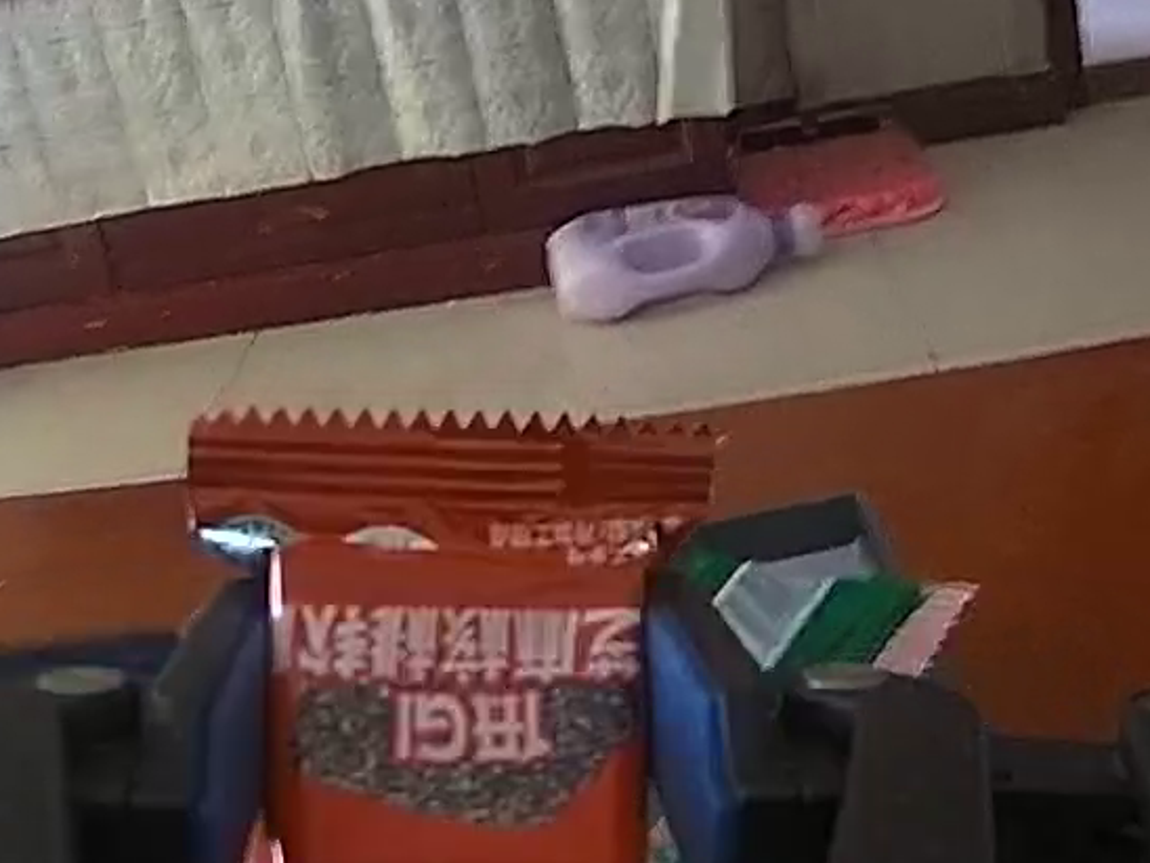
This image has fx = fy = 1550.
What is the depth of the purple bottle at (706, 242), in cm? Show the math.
True size ≈ 34.9 cm
Edges: (553, 279), (818, 216)
Size in pixels = sqrt((818 - 553)^2 + (279 - 216)^2) = 272 px
Depth = focal length * true size / size in pixels = 1550 * 34.9 / 272 = 198.9 cm
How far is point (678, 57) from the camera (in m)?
1.892
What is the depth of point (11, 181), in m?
2.096
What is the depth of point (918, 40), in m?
2.286
